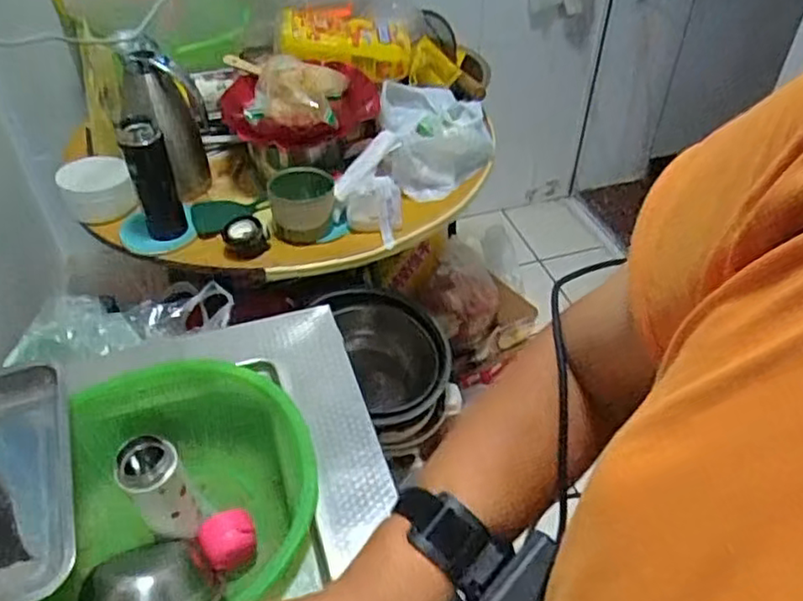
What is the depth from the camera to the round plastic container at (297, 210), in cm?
106.9
